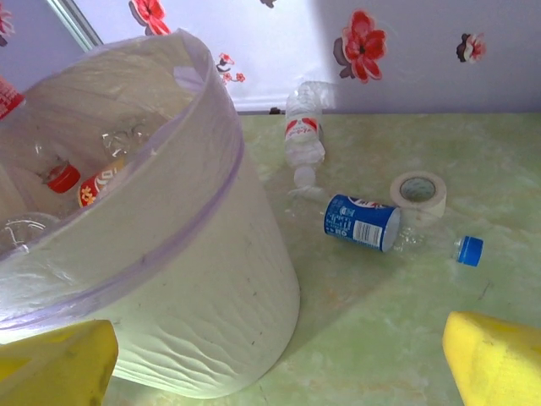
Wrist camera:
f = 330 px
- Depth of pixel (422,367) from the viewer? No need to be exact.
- about 32 cm
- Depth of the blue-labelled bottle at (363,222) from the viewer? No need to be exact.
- about 39 cm
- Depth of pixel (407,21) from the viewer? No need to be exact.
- about 48 cm
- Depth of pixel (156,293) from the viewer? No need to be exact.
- about 20 cm
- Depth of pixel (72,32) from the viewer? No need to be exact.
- about 73 cm
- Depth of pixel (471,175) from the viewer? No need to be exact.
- about 45 cm
